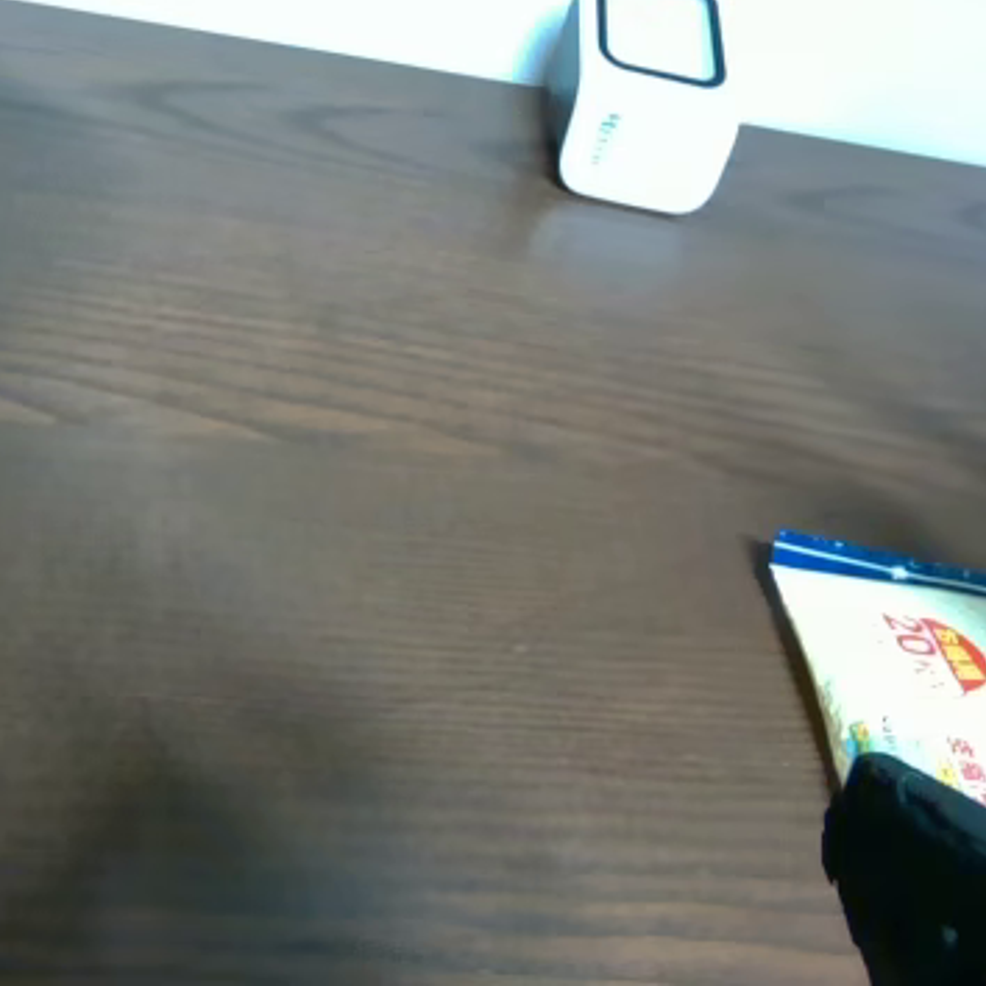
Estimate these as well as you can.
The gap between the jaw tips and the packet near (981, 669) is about 11 inches.
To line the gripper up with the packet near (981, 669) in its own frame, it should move 7 inches to the right and 4 inches down.
